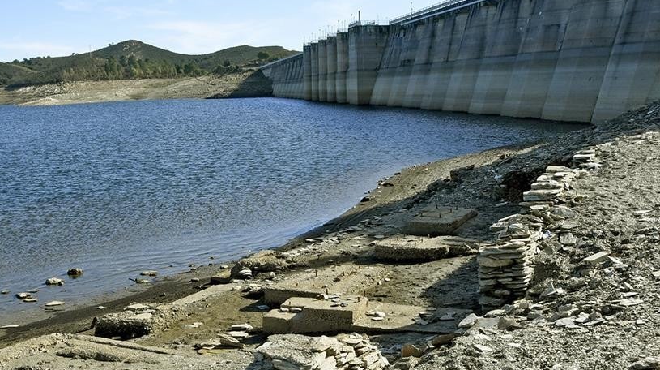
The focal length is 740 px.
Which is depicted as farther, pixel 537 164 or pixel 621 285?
pixel 537 164

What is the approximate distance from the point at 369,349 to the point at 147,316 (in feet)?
19.2

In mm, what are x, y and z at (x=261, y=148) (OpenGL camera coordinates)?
(-4452, 2326, -47530)

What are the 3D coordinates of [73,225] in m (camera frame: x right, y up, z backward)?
(-8.60, -1.37, -24.57)

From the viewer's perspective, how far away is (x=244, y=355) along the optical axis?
1032 cm

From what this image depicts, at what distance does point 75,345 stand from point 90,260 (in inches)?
361

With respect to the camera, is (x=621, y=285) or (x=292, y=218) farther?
(x=292, y=218)

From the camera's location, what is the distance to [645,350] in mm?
7070

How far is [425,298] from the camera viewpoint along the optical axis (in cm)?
1195

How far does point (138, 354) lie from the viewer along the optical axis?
35.3 ft

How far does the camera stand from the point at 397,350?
30.0 ft

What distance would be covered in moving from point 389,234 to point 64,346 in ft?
26.4

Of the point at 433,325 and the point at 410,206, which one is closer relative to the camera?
the point at 433,325

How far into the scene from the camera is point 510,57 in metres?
57.6

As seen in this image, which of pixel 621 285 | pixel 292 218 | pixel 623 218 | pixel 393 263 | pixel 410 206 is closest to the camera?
pixel 621 285

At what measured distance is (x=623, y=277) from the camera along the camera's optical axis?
31.1 feet

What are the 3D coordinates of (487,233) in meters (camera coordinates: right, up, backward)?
(3.23, -0.99, -15.16)

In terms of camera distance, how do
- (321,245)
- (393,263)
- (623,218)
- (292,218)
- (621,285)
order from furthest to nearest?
(292,218)
(321,245)
(393,263)
(623,218)
(621,285)

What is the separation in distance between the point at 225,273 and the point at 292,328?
5.70m

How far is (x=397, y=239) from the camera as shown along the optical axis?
49.8 ft

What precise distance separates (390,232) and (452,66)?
2147 inches

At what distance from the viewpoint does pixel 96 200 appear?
29.1 meters

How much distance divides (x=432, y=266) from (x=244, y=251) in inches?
317
